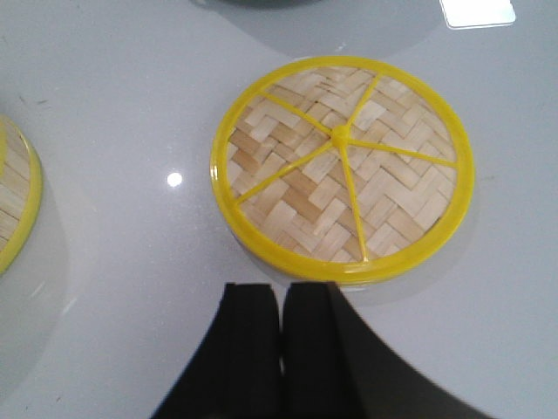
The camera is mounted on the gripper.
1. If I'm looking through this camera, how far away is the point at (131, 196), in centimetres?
Approx. 38.3 centimetres
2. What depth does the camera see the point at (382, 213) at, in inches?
Approx. 13.0 inches
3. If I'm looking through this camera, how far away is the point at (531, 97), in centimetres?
Approx. 40.5 centimetres
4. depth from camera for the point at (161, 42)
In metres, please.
Approx. 0.461 metres
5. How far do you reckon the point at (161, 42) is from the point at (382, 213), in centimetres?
Approx. 30.0 centimetres
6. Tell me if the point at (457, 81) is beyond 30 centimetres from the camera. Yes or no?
Yes
